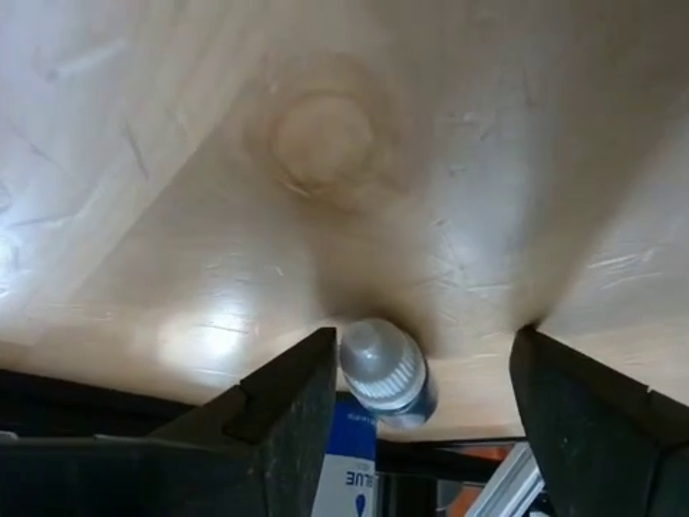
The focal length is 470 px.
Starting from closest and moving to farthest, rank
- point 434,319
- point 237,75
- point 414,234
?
point 237,75, point 414,234, point 434,319

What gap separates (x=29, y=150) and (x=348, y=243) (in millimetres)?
45

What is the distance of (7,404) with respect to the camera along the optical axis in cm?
19.4

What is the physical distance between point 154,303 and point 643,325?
0.345ft

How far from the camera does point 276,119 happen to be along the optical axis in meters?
0.05

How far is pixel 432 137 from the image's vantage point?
1.97 inches

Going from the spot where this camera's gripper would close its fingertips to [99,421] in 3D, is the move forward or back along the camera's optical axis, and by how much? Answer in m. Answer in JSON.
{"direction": "forward", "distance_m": 0.103}

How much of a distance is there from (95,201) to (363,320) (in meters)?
0.06

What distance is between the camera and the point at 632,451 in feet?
0.20

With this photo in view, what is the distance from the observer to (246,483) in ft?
0.22

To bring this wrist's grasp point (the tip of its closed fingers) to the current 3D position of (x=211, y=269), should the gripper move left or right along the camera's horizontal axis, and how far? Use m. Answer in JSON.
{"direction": "left", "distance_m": 0.041}

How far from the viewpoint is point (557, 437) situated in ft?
0.26

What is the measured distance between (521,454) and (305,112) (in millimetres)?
282

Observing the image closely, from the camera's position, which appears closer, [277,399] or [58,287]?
[277,399]

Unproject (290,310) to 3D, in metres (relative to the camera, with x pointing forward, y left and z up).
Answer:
(0.102, 0.012, -0.011)

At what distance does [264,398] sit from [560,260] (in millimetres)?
51

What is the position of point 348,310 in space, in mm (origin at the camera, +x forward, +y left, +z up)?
(101, -1, -11)

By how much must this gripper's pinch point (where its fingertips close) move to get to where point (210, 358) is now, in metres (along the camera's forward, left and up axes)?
(0.041, 0.058, -0.012)

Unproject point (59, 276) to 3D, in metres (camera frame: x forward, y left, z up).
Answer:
(0.101, 0.060, -0.004)

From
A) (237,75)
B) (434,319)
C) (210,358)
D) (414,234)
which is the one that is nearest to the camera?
(237,75)

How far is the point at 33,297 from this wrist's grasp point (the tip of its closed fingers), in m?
0.09

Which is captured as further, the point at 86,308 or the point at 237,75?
the point at 86,308

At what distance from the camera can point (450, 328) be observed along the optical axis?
4.10 inches

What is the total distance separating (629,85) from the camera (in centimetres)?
4.3

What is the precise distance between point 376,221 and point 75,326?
10.5 centimetres

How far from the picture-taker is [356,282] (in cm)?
8.8

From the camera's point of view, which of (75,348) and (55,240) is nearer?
(55,240)
